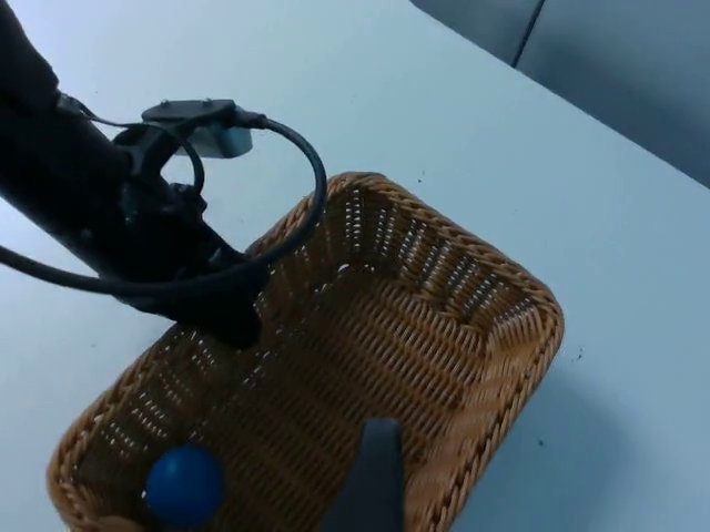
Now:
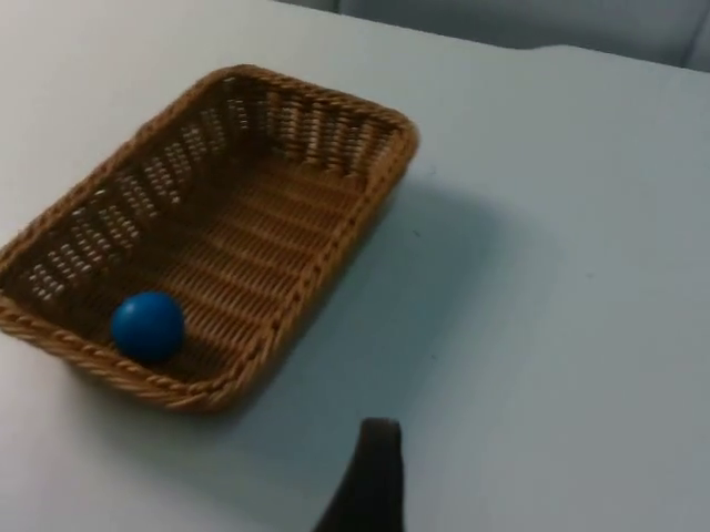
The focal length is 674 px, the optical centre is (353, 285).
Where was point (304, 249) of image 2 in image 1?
[402, 423]
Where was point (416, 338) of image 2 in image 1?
out of view
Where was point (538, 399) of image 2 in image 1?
out of view
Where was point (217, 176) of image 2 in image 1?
[320, 294]
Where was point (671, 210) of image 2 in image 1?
out of view
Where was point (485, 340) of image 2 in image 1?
out of view
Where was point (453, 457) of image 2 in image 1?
out of view
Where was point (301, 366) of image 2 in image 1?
out of view
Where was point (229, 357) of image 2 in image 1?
out of view
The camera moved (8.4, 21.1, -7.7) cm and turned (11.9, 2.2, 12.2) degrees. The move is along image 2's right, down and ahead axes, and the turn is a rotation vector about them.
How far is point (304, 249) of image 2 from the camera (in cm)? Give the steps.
Match in image 1: (402, 423)
Lens distortion: small
Corrected for the turn = (402, 423) rotated by (-11.9, -2.2, -12.2) degrees = (424, 564)
Parallax in y = 564 - 249 = 315 px
Pixels from centre = 564 - 285 = 279 px
Depth = (focal length * move down - pixels from centre * move ahead) / parallax = (674 * 21.1 - 279 * (-7.7)) / 315 = (14221.4 - (-2148.3)) / 315 = 16369.7 / 315 = 52.0 cm
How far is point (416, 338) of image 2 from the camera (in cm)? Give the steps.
Match in image 1: out of view, so can't triangulate
Depth ≈ 47.8 cm
